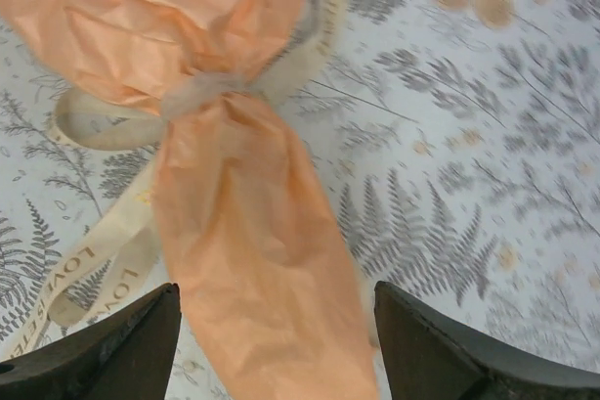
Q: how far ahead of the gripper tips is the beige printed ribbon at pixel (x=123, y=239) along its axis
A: around 10.6 centimetres
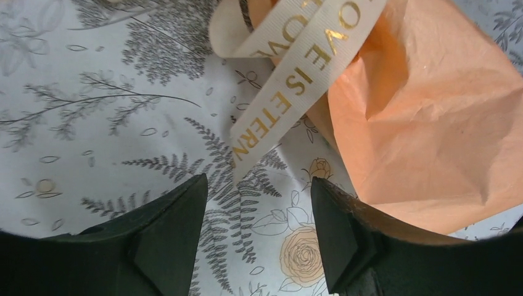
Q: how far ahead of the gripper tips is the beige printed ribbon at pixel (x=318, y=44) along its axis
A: around 2.6 centimetres
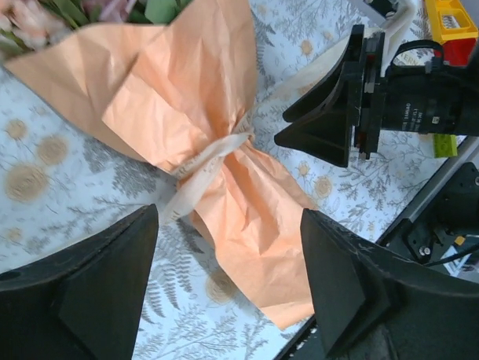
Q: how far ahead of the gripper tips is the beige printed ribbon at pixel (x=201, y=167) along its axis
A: around 13.4 centimetres
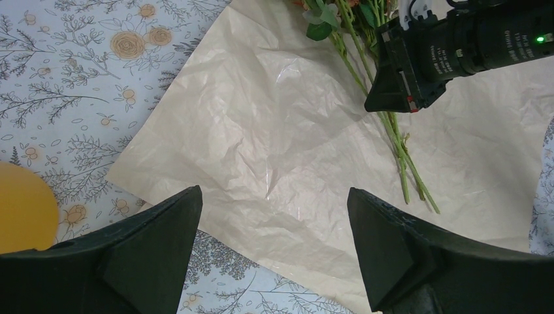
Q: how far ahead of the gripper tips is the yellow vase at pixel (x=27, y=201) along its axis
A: around 4.8 centimetres
